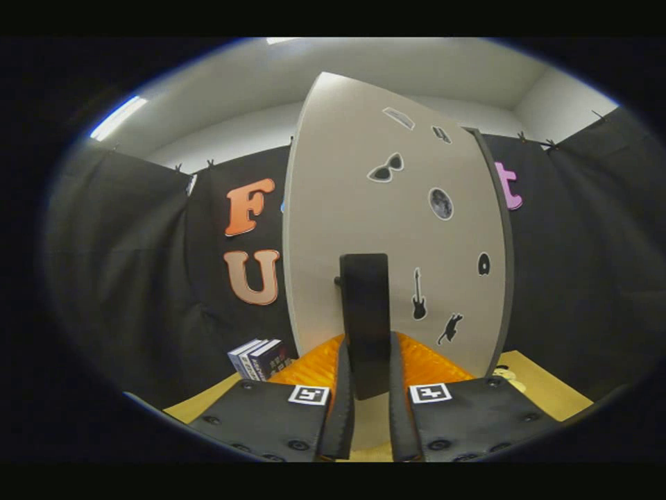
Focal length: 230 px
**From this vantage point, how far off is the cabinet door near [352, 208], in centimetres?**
18.2 cm

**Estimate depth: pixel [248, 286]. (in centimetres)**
102.4 cm

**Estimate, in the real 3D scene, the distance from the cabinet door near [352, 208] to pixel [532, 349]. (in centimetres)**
114.0 cm

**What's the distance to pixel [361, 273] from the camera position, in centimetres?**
13.6 cm

